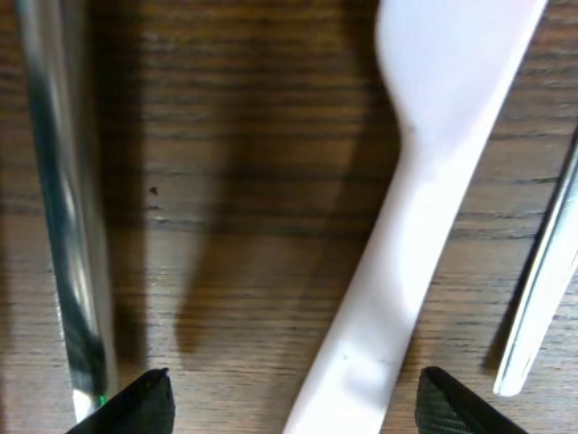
Find the gripper displacement, left-right and up-down in the camera view, that aligns it with the white plastic utensil located at column 450, row 41. (in mm)
right 24, then up 71
Need depth of the white plastic utensil located at column 450, row 41 from the camera. (in mm)
64
